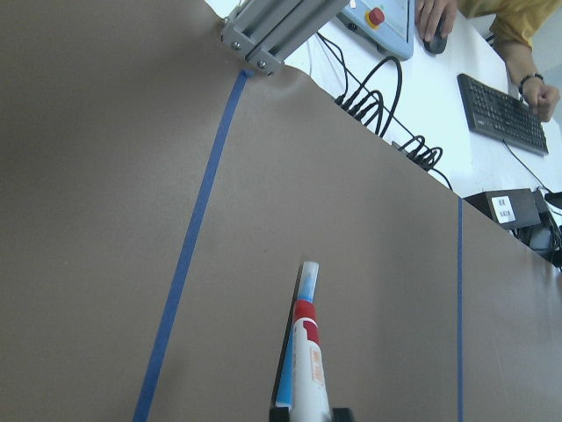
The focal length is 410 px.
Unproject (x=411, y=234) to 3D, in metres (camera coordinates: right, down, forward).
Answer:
(0.171, 0.028, 0.535)

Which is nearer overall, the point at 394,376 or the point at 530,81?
the point at 394,376

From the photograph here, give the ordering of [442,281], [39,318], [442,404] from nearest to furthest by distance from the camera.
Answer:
[39,318] < [442,404] < [442,281]

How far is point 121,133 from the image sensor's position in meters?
0.326

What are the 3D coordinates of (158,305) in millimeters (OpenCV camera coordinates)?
(-93, 70, 309)

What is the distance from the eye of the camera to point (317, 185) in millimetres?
450

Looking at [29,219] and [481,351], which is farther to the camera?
[481,351]

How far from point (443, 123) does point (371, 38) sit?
25.0cm

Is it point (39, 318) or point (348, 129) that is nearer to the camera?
point (39, 318)

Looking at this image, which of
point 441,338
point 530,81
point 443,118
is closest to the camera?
point 441,338

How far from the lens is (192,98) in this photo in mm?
377

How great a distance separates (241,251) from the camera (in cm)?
36.6

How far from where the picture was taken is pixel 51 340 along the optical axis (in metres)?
0.261

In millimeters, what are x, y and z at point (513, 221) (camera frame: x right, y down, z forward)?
(474, 17, 831)

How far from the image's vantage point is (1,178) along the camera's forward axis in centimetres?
26.7

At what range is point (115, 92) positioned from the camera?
1.090 ft

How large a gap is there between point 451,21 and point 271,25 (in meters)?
0.729

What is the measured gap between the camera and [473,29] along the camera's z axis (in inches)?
45.50

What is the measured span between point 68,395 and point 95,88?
0.224m

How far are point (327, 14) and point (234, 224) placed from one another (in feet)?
0.678

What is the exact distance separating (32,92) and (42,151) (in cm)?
4.5

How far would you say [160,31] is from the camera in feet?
1.224

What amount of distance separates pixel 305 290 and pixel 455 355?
0.269m
